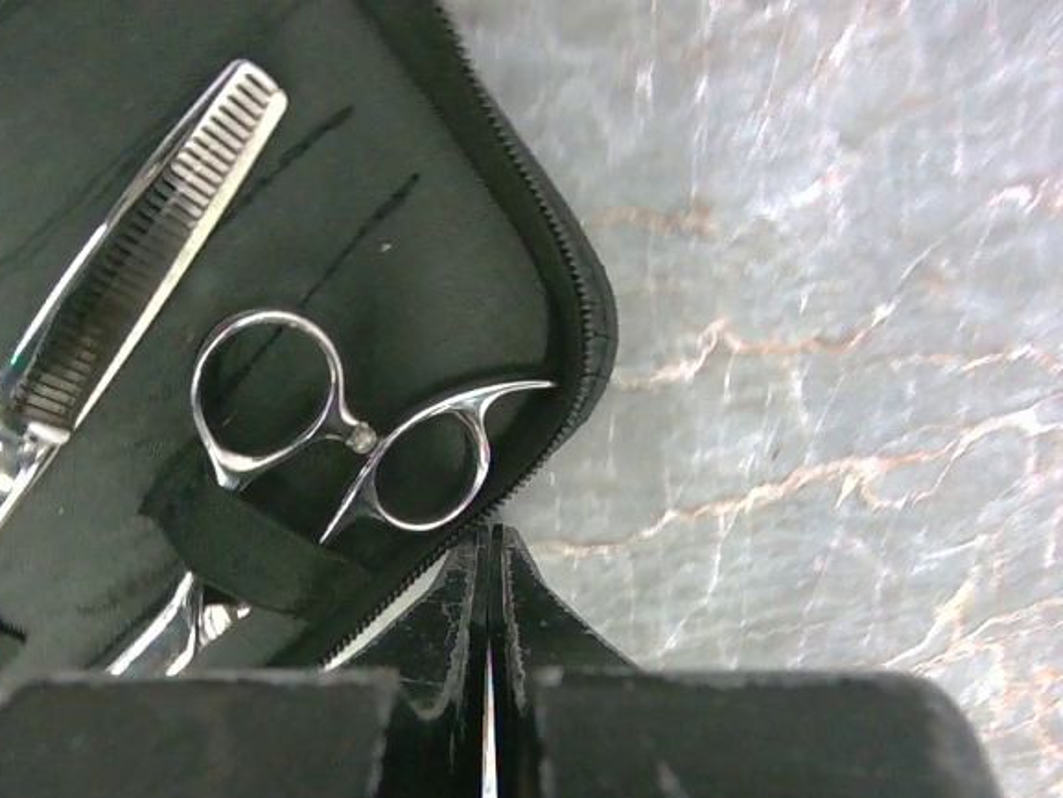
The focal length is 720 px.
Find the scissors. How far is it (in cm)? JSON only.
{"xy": [190, 621], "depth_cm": 13.8}
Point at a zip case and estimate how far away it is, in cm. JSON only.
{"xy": [395, 216], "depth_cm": 12.4}
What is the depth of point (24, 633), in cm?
13.0
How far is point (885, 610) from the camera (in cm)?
21.1
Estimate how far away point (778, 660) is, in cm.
20.2
